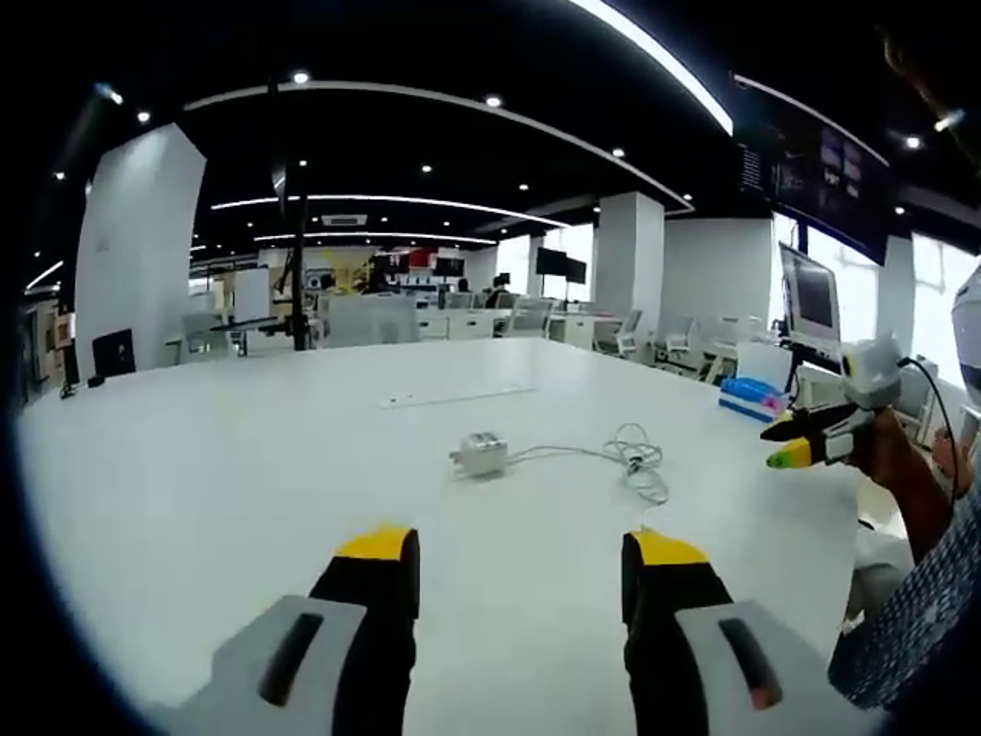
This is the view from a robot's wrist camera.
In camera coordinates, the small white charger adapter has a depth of 32 cm.
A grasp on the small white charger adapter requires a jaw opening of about 6 cm.
